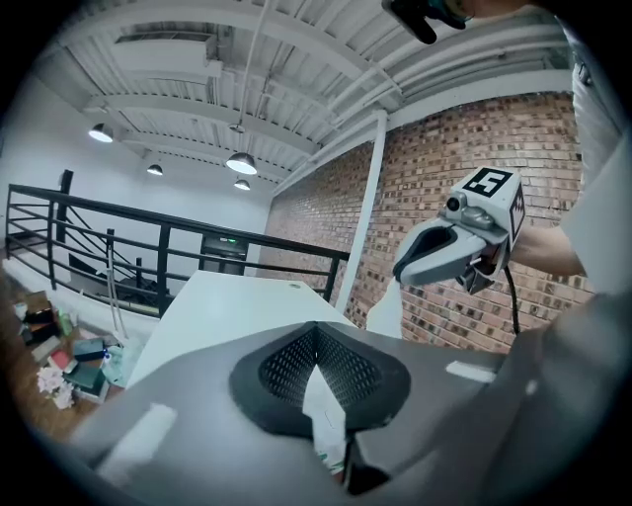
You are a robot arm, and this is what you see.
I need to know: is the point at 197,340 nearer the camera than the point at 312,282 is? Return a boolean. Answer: True
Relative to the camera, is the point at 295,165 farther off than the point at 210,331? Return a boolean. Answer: True
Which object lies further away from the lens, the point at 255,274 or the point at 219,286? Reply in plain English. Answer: Between the point at 219,286 and the point at 255,274, the one that lies farther from the camera is the point at 255,274.
